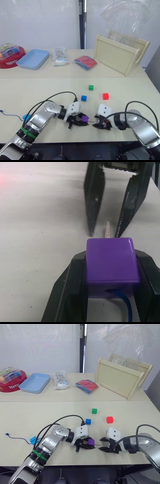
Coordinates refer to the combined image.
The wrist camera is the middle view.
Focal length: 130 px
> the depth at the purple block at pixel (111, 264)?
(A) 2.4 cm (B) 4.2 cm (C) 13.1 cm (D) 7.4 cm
(D)
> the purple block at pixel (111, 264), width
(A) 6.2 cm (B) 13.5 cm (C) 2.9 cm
(C)
